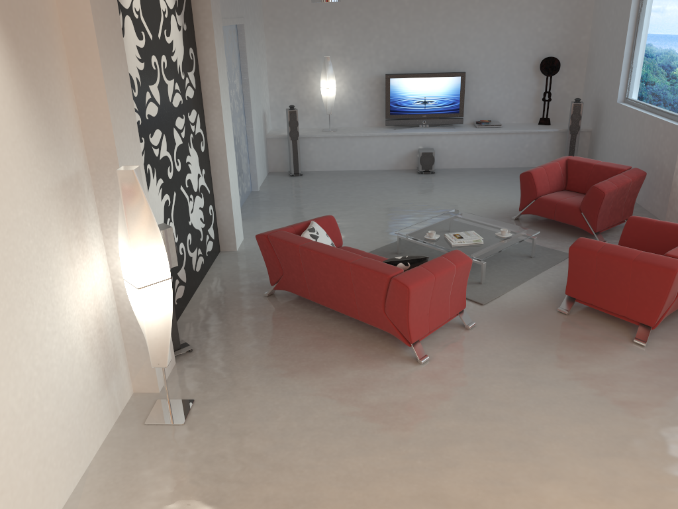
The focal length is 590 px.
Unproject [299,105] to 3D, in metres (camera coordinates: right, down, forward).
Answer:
(-0.71, -2.68, 10.53)

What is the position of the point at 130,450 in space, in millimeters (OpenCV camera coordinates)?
(-1360, 1278, 3836)

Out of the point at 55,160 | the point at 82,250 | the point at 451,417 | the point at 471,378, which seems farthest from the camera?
the point at 471,378

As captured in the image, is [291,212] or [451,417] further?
[291,212]

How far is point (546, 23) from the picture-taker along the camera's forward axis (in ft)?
32.2

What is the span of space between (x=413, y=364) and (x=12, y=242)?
296 centimetres

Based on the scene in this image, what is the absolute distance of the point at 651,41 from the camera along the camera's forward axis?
26.2ft

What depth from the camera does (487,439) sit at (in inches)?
151

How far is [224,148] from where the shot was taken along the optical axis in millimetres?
6516

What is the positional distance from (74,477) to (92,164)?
75.8 inches

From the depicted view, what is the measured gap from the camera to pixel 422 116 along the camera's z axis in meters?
10.3

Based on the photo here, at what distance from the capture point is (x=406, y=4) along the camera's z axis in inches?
386

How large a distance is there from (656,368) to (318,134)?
22.6 ft

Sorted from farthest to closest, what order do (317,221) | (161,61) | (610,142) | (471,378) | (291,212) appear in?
1. (610,142)
2. (291,212)
3. (317,221)
4. (161,61)
5. (471,378)

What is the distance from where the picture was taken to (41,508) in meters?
3.18

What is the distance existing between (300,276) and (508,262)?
2457mm

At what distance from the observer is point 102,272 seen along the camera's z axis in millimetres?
3929

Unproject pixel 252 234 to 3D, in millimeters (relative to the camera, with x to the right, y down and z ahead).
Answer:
(-1104, -258, 7505)

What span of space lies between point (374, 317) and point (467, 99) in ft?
22.0

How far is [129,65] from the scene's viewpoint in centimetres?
441

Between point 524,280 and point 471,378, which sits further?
point 524,280

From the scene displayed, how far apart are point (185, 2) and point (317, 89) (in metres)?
4.81
